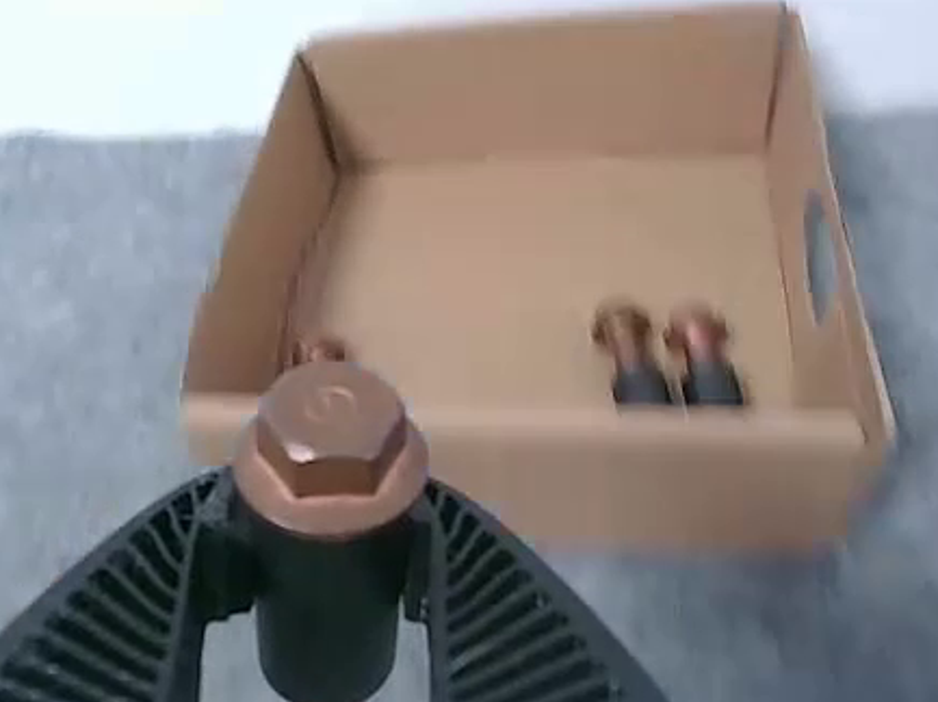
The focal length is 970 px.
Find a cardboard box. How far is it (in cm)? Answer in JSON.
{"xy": [460, 187], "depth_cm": 41.8}
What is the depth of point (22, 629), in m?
0.093
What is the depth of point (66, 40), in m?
0.456
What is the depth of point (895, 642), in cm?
27.2
